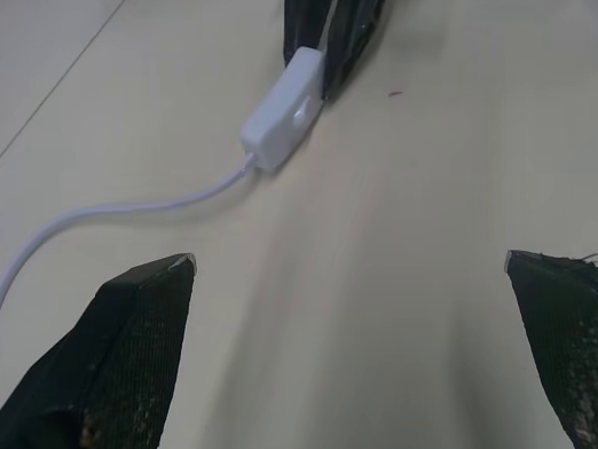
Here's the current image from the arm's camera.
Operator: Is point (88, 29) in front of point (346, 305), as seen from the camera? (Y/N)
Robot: N
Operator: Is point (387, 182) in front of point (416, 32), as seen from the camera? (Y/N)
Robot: Y
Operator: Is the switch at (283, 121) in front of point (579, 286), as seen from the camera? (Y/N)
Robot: N
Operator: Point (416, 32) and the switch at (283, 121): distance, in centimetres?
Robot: Approximately 9.6 centimetres
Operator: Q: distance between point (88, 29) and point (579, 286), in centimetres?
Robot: Approximately 36.9 centimetres
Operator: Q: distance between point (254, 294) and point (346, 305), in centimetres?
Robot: Approximately 4.0 centimetres
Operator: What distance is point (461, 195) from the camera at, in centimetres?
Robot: Approximately 18.6 centimetres
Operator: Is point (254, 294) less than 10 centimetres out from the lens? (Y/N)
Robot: N
